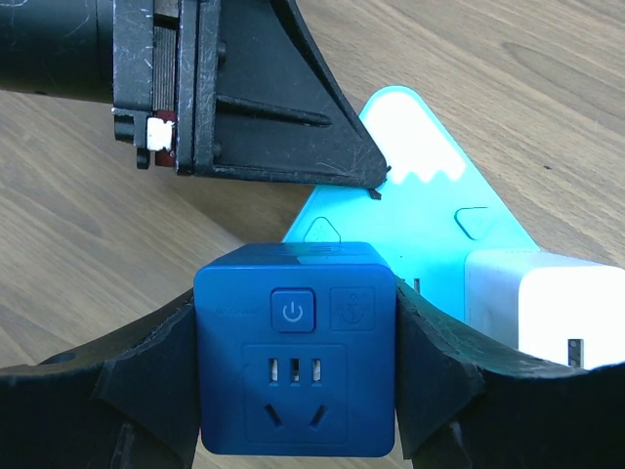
Of the spot at pixel (577,38) and the spot at pixel (150,46), the one farther from the camera is the spot at pixel (577,38).
Seen from the camera, the spot at pixel (204,187) lies at a depth of 8.2 inches.
The distance between the lens and the spot at pixel (276,331) is 4.3 inches.
Out of the spot at pixel (423,302) and the spot at pixel (570,108), the one further from the camera is the spot at pixel (570,108).
Along the camera's viewing axis, the spot at pixel (467,347) is 3.3 inches out.
A straight line from the spot at pixel (467,347) to the spot at pixel (204,187) would be 6.5 inches long.
distance from the spot at pixel (570,108) to the spot at pixel (150,46) is roughly 7.6 inches
